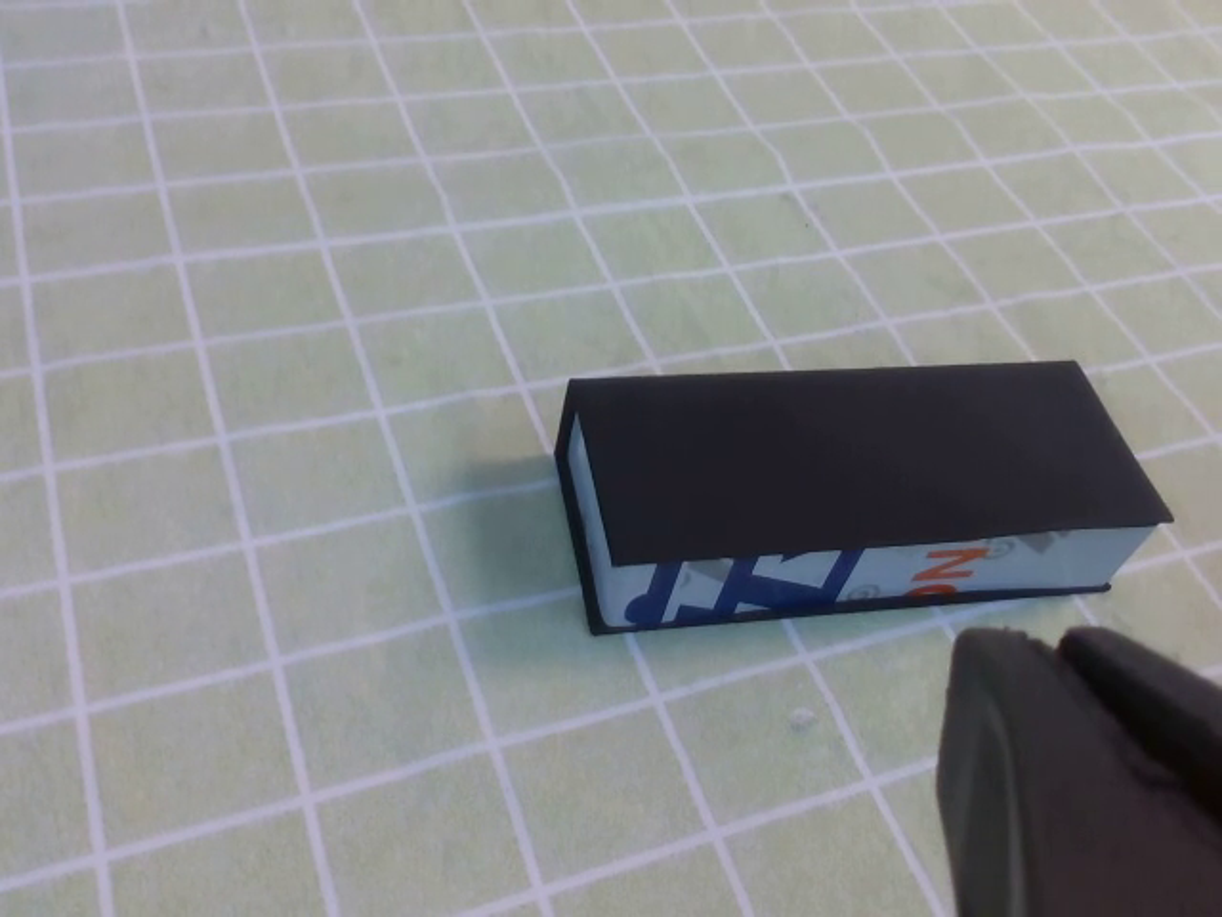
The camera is 287mm above the table.
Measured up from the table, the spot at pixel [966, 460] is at 42mm.
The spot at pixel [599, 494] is 40mm above the table.
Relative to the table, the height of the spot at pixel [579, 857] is 0mm.
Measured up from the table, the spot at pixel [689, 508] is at 40mm.
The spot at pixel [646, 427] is 41mm above the table.
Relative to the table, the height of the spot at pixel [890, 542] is 41mm.
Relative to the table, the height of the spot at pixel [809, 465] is 42mm.
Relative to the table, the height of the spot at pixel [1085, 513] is 41mm.
